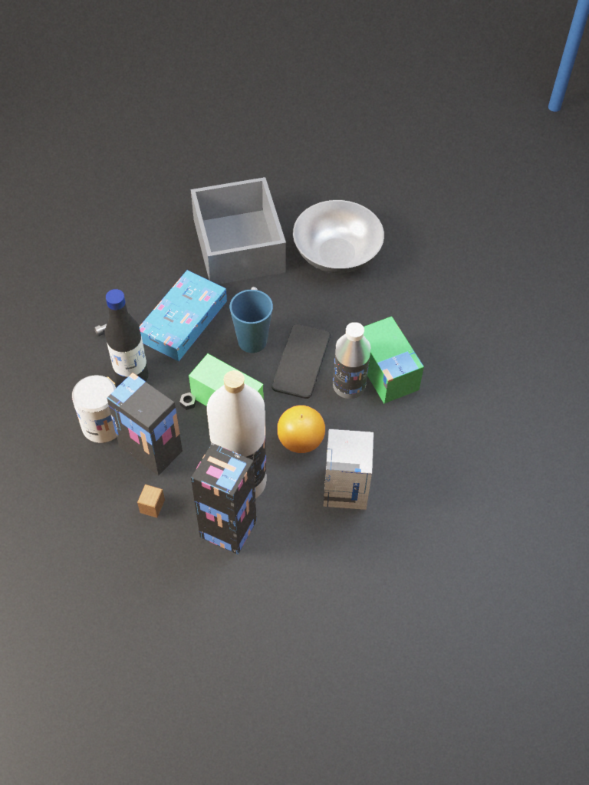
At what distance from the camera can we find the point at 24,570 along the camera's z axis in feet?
5.416

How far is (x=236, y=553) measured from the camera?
1667 millimetres

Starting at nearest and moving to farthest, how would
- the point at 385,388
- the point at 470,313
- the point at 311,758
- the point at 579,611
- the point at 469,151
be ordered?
the point at 311,758 < the point at 579,611 < the point at 385,388 < the point at 470,313 < the point at 469,151

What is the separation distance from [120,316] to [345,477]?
0.459 meters

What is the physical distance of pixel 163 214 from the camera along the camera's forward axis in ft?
6.829

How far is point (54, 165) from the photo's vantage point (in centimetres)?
215.3

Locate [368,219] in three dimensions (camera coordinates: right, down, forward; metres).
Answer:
(0.147, -0.344, 2.023)

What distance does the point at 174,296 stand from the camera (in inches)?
75.36

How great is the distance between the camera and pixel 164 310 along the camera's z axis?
1.896 meters

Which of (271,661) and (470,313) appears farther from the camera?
(470,313)

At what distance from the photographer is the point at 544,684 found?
1559mm

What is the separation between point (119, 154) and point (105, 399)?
0.705 m

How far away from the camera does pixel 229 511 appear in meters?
1.546

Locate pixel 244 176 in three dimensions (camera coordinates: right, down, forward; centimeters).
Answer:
(-10.6, -45.5, 214.3)

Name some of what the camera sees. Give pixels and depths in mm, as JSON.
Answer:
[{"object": "block", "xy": [151, 500], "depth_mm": 1677}, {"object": "bottle", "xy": [351, 362], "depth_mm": 1746}]

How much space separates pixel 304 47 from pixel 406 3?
0.300m

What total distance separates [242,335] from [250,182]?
0.357 metres

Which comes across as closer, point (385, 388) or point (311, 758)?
point (311, 758)
